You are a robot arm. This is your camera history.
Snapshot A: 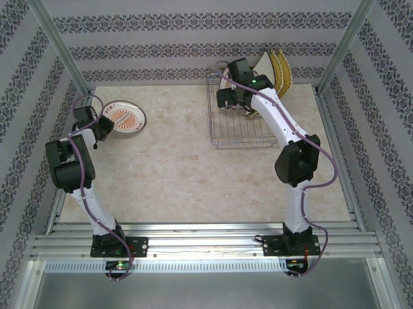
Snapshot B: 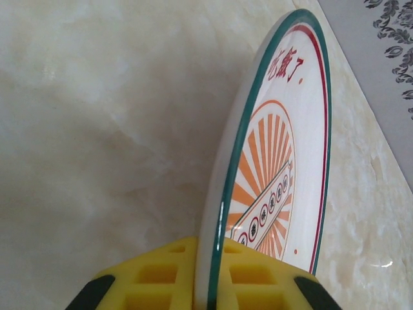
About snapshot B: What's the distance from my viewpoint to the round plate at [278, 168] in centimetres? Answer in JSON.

{"value_cm": 15.3}

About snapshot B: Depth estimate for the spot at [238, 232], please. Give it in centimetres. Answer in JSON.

{"value_cm": 11.8}

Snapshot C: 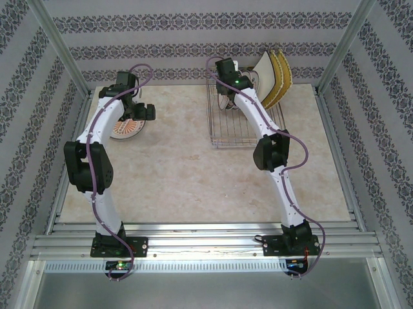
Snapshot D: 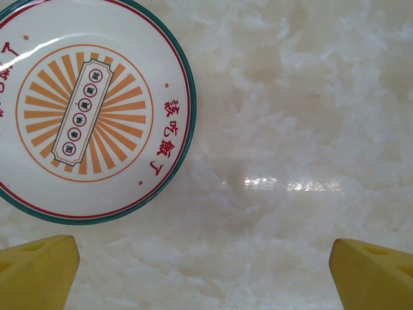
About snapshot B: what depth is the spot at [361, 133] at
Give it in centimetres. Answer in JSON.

{"value_cm": 30.0}

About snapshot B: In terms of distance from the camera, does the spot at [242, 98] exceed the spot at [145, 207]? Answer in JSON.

{"value": false}

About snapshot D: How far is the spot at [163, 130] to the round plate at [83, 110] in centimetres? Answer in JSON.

{"value_cm": 7.6}

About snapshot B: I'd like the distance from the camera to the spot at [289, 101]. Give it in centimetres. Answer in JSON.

{"value_cm": 15.0}

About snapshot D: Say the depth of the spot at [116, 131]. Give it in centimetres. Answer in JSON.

{"value_cm": 23.3}

